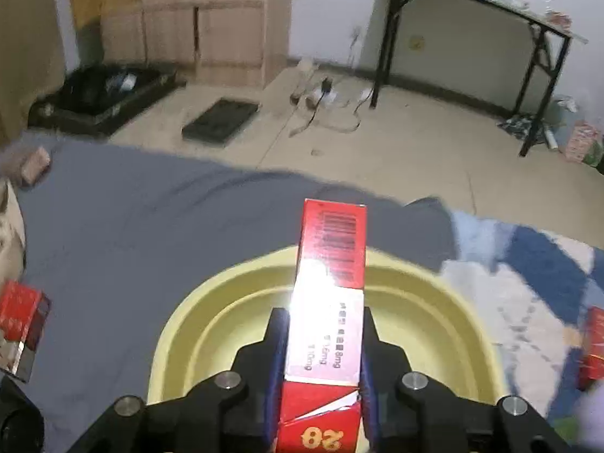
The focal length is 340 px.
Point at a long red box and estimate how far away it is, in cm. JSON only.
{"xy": [319, 408], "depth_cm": 8.7}
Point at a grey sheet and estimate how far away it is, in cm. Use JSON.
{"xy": [127, 230], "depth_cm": 31.6}
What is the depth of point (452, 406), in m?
0.067
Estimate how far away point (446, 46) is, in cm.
170.4
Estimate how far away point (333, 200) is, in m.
0.382
